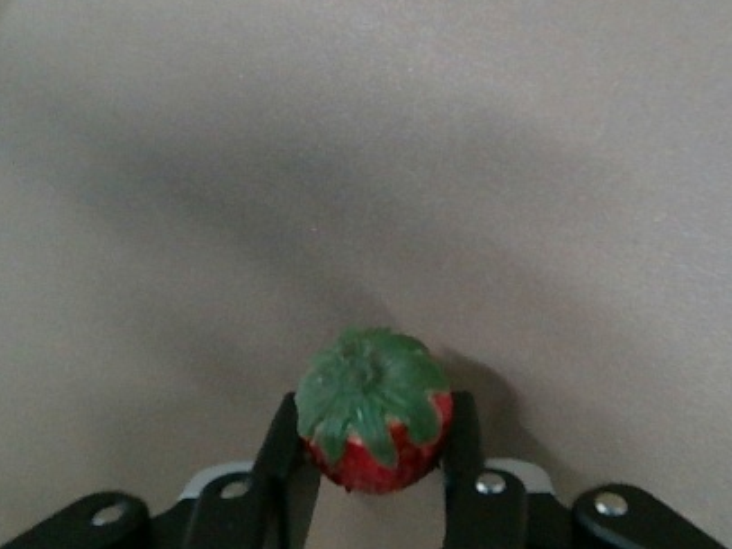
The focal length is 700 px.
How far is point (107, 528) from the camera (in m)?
0.106
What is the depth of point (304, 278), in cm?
17.2
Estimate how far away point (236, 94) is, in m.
0.180
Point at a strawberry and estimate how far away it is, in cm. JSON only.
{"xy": [374, 396], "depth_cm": 13.7}
